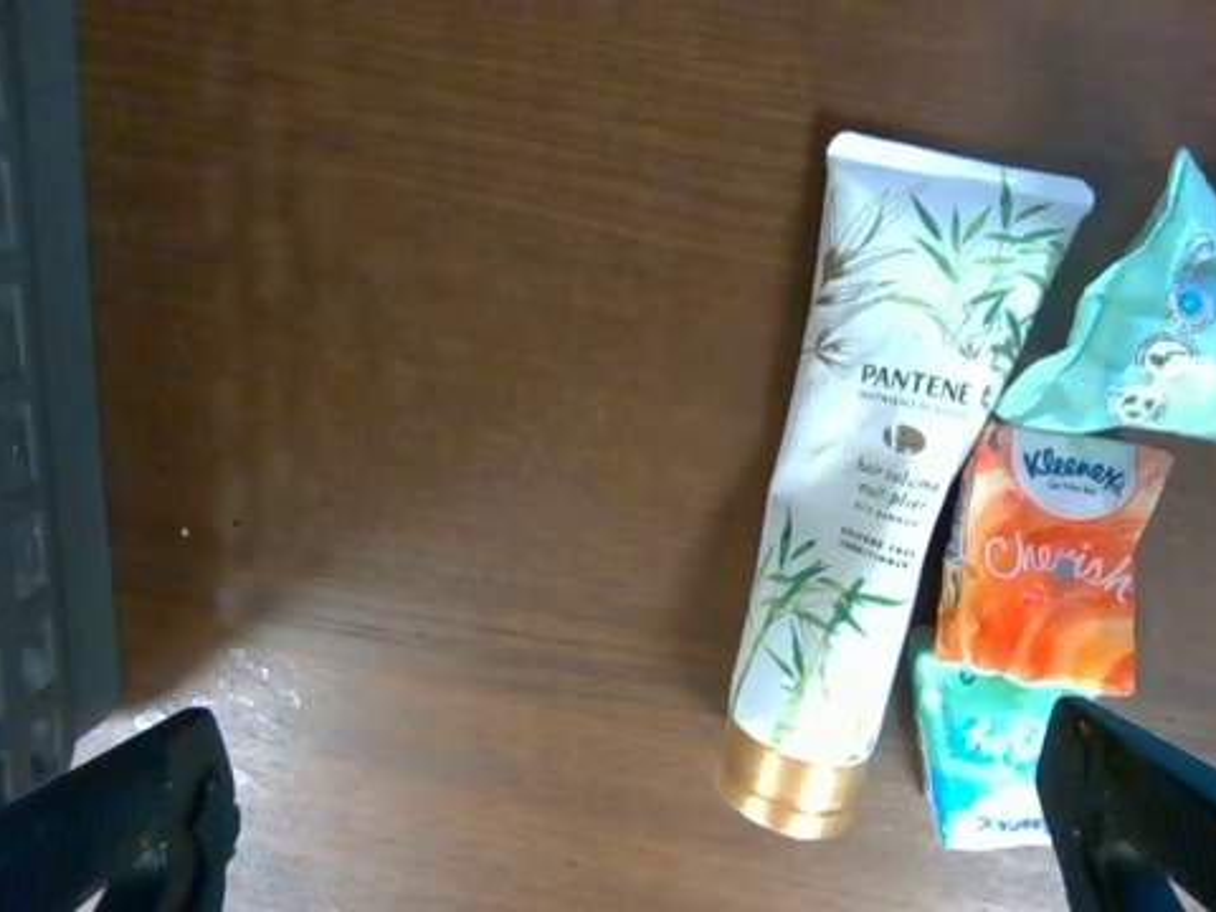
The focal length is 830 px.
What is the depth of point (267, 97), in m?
0.271
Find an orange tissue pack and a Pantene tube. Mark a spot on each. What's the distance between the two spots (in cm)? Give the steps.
Orange tissue pack: at (1057, 497), depth ~ 23.8 cm
Pantene tube: at (951, 226), depth ~ 23.4 cm
Difference in the image plane ~ 8.4 cm
Depth difference = 23.8 - 23.4 = 0.4 cm
Total distance = sqrt(difference in the image plane**2 + depth difference**2) = sqrt(8.4**2 + 0.4**2) = 8.4 cm
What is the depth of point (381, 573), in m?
0.309
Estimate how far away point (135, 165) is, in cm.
28.2
